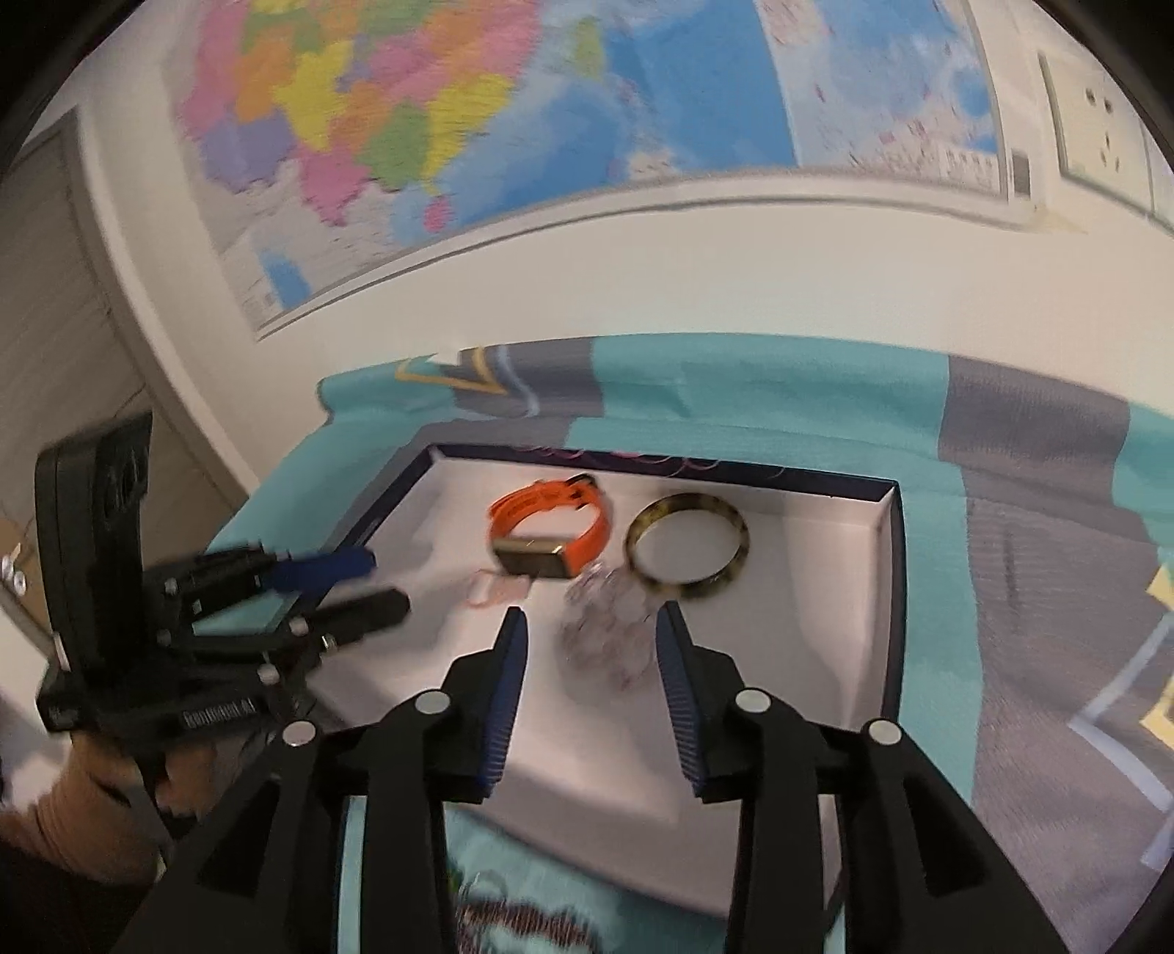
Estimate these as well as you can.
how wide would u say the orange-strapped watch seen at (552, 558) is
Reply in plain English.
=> 2.4 inches, roughly.
